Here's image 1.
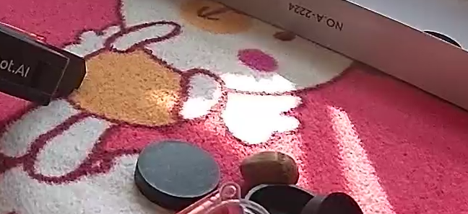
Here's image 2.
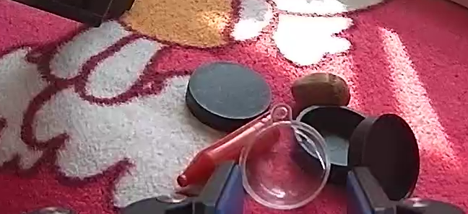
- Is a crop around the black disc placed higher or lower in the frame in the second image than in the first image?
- Higher
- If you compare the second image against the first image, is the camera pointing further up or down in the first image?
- Up
